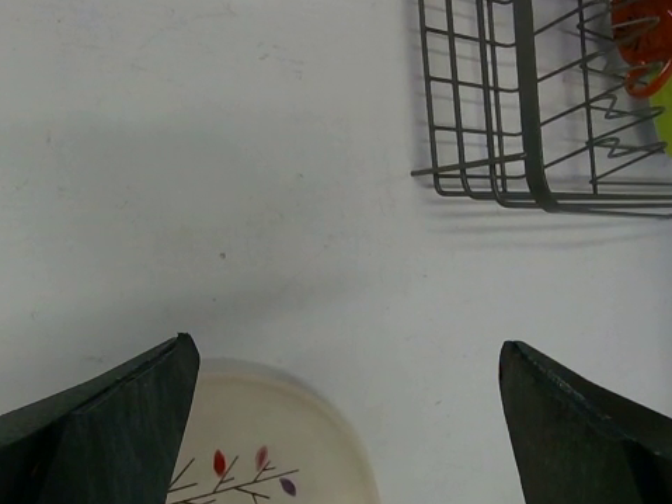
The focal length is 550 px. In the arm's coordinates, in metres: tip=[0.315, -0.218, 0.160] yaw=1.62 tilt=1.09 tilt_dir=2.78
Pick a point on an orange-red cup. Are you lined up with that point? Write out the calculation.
Orange-red cup: pixel (667, 6)
Going straight down, the gripper lands at: (174, 335)
Gap right in the image ~ 0.339 m
Gap up in the image ~ 0.254 m
Image right, in the arm's axes = (cos(yaw), sin(yaw)) = (cos(1.62), sin(1.62)) = (-0.049, 0.999)
Image up, in the arm's axes = (-sin(yaw), cos(yaw)) = (-0.999, -0.049)
Move = gap right * image right + gap up * image up = 0.339 * (-0.049, 0.999) + 0.254 * (-0.999, -0.049) = (-0.270, 0.326) m
Target = tip + move = (0.315, -0.218) + (-0.270, 0.326) = (0.045, 0.108) m
Length of the move = sqrt((-0.270)**2 + 0.326**2) = 0.423 m
Lined up (within 0.02 m)? 0.423 >= 0.02, so no
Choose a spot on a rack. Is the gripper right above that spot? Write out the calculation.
Rack: pixel (535, 125)
Going straight down, the gripper lands at: (174, 335)
Gap right in the image ~ 0.132 m
Gap up in the image ~ 0.103 m
Image right, in the arm's axes = (cos(yaw), sin(yaw)) = (cos(1.62), sin(1.62)) = (-0.049, 0.999)
Image up, in the arm's axes = (-sin(yaw), cos(yaw)) = (-0.999, -0.049)
Move = gap right * image right + gap up * image up = 0.132 * (-0.049, 0.999) + 0.103 * (-0.999, -0.049) = (-0.109, 0.127) m
Target = tip + move = (0.315, -0.218) + (-0.109, 0.127) = (0.206, -0.091) m
Length of the move = sqrt((-0.109)**2 + 0.127**2) = 0.167 m
Lined up (within 0.02 m)? 0.167 >= 0.02, so no
